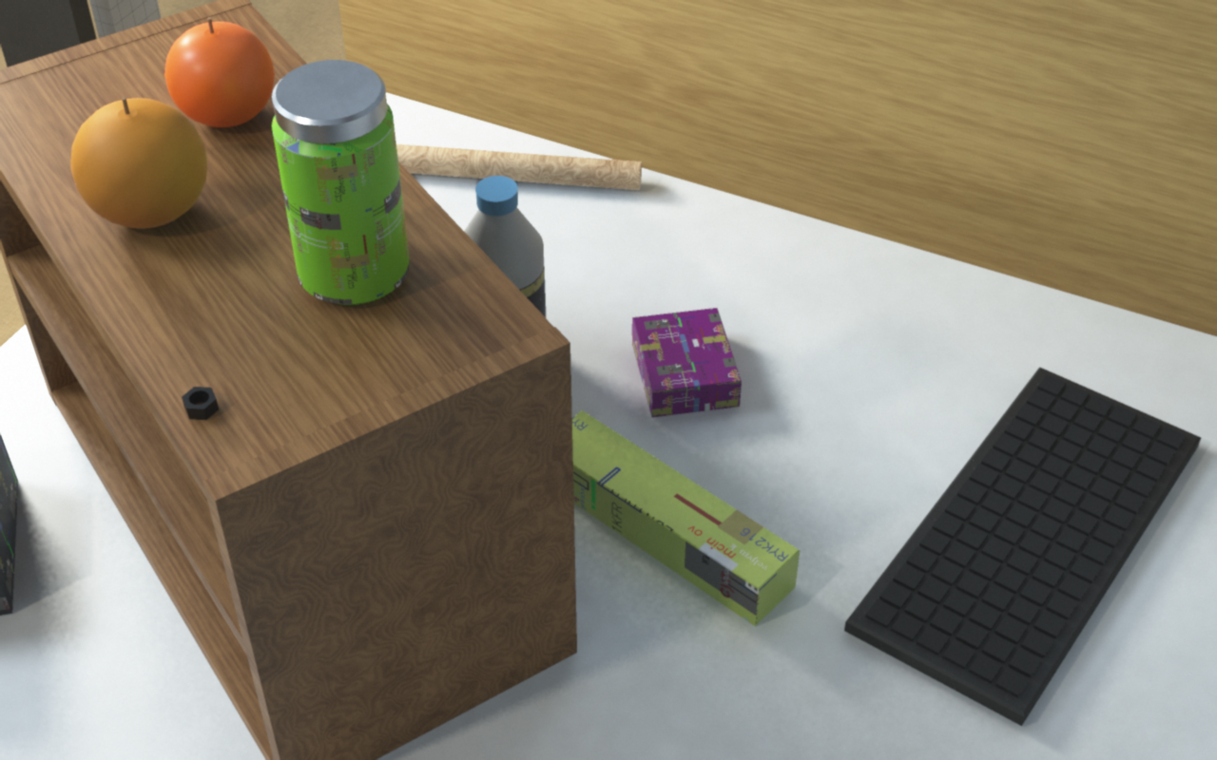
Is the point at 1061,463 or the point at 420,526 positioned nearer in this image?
the point at 420,526

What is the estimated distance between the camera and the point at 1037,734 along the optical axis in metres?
1.057

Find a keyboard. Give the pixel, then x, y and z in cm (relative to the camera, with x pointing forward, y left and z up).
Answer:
[1024, 543], at (114.7, -28.8, -11.3)

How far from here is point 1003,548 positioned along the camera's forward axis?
1.144m

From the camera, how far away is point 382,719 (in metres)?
1.021

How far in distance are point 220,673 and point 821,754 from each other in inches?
15.33

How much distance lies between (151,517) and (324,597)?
30.0 cm

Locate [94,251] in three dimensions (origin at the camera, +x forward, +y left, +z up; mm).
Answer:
(961, 298, 75)

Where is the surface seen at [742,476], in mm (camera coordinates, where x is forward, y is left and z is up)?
(1215, -98, -71)

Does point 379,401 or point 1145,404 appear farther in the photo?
point 1145,404

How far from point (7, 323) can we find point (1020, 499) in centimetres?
184.3

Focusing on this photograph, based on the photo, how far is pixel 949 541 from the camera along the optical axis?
1.149 metres

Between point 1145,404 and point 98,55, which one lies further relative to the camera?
point 1145,404

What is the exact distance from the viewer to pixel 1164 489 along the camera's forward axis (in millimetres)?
1187

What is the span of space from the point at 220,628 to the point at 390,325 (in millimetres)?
299

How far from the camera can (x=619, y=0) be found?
1479mm

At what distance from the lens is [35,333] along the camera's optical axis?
1216mm

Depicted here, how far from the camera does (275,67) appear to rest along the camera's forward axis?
1095 mm
